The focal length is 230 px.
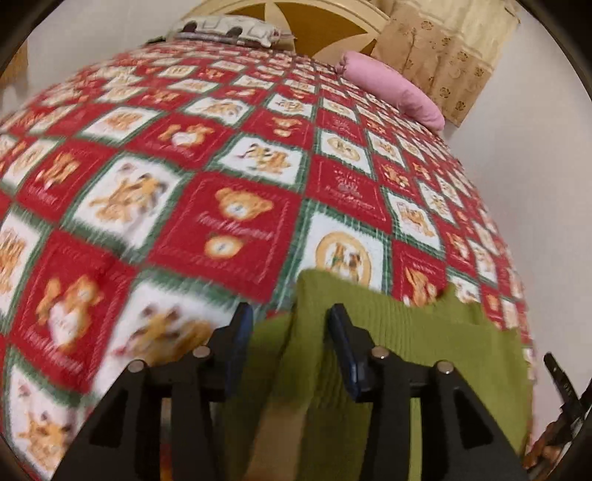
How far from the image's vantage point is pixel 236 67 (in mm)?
403

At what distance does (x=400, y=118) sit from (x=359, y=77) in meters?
0.243

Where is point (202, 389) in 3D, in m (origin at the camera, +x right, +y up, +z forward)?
(-0.028, -0.045, 0.061)

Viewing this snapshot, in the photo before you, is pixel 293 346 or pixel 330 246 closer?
pixel 293 346

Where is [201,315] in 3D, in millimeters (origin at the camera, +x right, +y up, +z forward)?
(-47, -33, 111)

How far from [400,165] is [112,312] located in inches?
16.21

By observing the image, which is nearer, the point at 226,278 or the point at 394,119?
the point at 226,278

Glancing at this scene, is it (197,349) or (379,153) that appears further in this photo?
(379,153)

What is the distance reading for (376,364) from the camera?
0.232ft

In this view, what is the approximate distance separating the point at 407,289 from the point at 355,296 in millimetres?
70

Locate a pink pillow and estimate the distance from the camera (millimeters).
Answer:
[396, 92], 670 millimeters

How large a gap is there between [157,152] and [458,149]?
181.3 centimetres

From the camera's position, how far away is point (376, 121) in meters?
0.440

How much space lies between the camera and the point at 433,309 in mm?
163

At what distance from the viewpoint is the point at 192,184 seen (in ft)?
0.531

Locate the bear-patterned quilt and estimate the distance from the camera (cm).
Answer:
[229,218], 15.2 cm

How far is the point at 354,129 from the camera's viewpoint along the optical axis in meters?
0.345

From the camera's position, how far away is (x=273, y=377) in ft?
0.328

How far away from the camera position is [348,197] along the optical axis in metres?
0.213

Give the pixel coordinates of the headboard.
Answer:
[306, 22]
